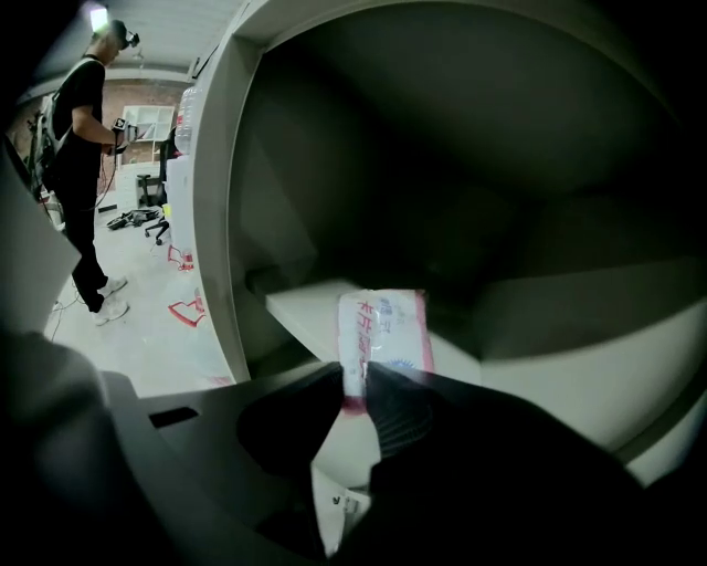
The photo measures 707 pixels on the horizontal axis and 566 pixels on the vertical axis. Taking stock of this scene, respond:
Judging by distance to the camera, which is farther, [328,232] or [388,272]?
[388,272]

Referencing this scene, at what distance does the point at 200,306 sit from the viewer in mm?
369

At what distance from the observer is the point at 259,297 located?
0.175 meters

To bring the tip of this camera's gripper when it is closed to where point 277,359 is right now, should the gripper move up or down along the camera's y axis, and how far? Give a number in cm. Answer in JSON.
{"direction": "down", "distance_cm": 11.0}

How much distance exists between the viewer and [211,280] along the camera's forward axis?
0.118m

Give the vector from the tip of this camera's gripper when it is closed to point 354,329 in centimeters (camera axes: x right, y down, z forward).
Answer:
(0.9, -1.1, 3.0)

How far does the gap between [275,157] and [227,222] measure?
84 mm

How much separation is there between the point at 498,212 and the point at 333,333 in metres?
0.403

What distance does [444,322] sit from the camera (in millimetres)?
225

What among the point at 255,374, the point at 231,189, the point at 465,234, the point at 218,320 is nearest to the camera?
the point at 231,189

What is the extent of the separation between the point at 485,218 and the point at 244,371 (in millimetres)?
541

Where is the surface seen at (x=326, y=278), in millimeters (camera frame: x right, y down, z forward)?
(-36, -3, 229)

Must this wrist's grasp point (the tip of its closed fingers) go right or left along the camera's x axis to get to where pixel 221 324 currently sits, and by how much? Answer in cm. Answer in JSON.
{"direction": "left", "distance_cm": 13.0}

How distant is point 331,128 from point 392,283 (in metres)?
0.246

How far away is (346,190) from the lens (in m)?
0.246

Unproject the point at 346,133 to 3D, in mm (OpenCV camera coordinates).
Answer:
(-8, -194, 178)

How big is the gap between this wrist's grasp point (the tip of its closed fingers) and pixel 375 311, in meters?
0.057

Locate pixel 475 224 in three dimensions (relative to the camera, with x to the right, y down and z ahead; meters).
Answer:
(0.273, -0.122, 0.309)

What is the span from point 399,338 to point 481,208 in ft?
1.147

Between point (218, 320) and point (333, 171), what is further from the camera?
point (333, 171)

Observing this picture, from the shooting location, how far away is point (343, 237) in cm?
30.6

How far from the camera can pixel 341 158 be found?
7.86 inches

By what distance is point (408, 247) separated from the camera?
16.15 inches

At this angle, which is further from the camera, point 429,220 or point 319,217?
point 429,220

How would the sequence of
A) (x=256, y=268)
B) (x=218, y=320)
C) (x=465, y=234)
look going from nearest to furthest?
(x=218, y=320), (x=256, y=268), (x=465, y=234)

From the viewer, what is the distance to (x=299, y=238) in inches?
8.74

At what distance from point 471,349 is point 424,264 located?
0.256m
